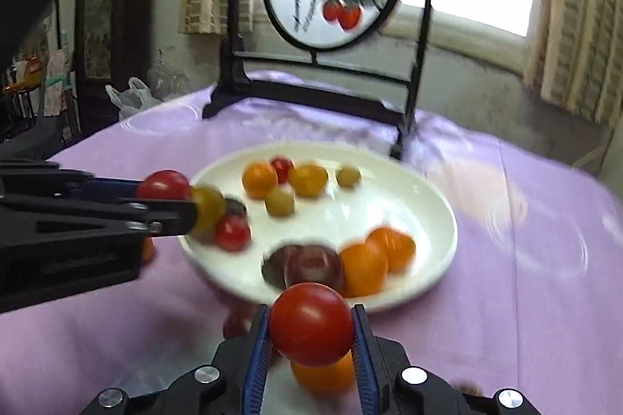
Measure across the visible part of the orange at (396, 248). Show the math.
Real span ≈ 3.8 cm
Endpoints: (380, 226), (408, 265)
Span in pixels = √((408 − 380)² + (265 − 226)²) = 48 px
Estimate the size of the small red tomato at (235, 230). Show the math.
Real span ≈ 3.1 cm
Endpoints: (221, 248), (244, 219)
Span in pixels = √((244 − 221)² + (248 − 219)²) = 37 px
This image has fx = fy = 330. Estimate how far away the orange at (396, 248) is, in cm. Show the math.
Depth = focal length × real span ÷ span in pixels = 330 × 3.8 ÷ 48 = 26.1 cm
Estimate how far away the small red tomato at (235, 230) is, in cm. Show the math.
Depth = focal length × real span ÷ span in pixels = 330 × 3.1 ÷ 37 = 27.6 cm
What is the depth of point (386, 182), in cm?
35.9
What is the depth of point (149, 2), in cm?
115.4
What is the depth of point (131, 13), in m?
1.097
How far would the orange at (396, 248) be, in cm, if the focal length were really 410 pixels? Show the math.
Depth = focal length × real span ÷ span in pixels = 410 × 3.8 ÷ 48 = 32.5 cm
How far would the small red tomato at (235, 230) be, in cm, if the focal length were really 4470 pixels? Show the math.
Depth = focal length × real span ÷ span in pixels = 4470 × 3.1 ÷ 37 = 374.5 cm
